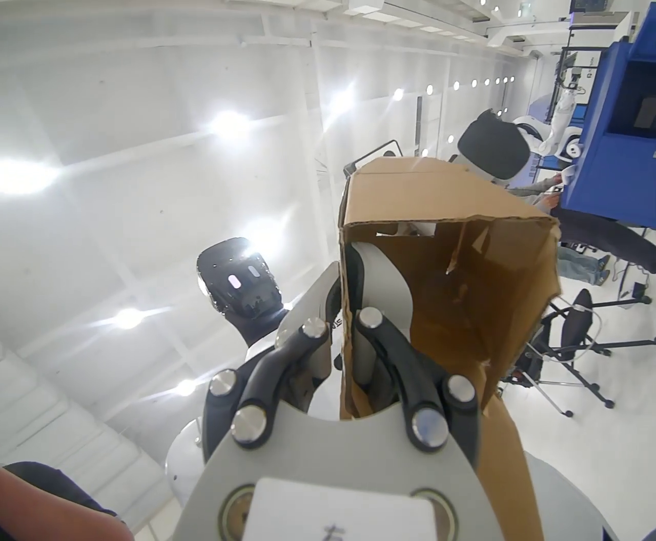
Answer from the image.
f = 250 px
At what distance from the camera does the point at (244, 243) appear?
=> 24.3 inches
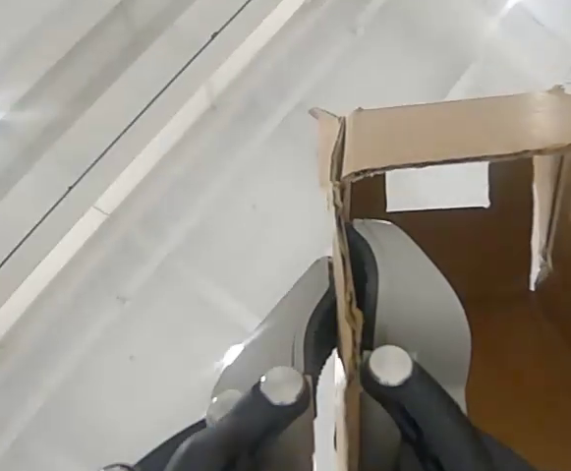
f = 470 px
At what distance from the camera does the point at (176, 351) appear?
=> 168.9 inches
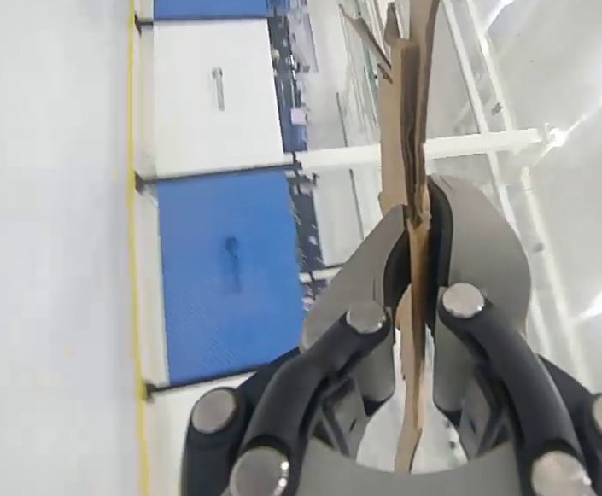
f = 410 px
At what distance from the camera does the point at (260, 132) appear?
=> 138.0 inches
